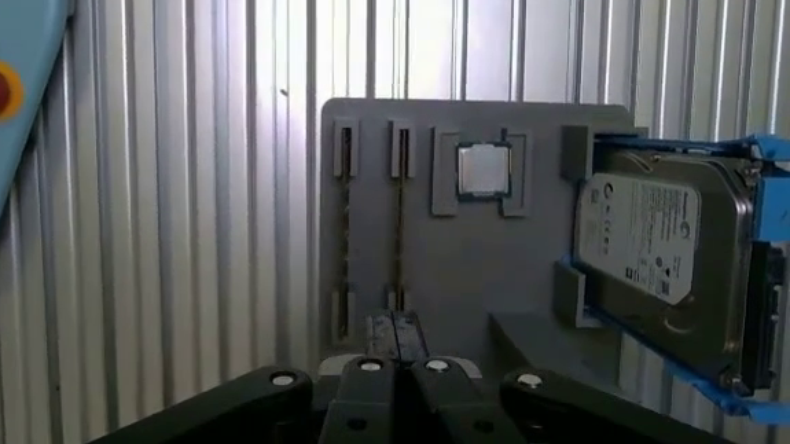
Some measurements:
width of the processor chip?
About 3.4 cm.
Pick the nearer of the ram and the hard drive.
The hard drive.
